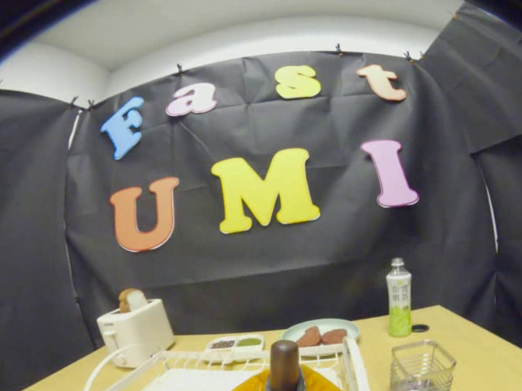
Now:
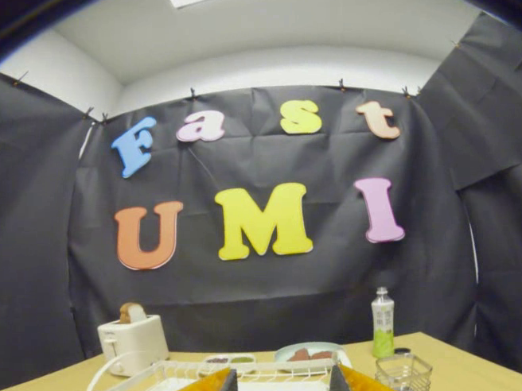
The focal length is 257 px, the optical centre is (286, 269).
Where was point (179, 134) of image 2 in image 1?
[169, 110]
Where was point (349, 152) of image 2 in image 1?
[353, 114]
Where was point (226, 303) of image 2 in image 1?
[231, 280]
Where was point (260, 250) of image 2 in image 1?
[264, 221]
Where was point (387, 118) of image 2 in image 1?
[391, 81]
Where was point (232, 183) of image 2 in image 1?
[229, 153]
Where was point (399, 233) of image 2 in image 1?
[412, 197]
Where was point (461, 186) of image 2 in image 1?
[475, 149]
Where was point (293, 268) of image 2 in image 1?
[299, 237]
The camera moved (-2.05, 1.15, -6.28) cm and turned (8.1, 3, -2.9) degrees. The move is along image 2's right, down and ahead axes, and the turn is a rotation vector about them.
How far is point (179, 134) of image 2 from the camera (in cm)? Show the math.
In image 1: (169, 110)
Lens distortion: too large to triangulate
Estimated depth: about 92.5 cm
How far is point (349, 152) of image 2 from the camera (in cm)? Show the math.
In image 1: (353, 114)
Lens distortion: too large to triangulate
Estimated depth: about 98.3 cm
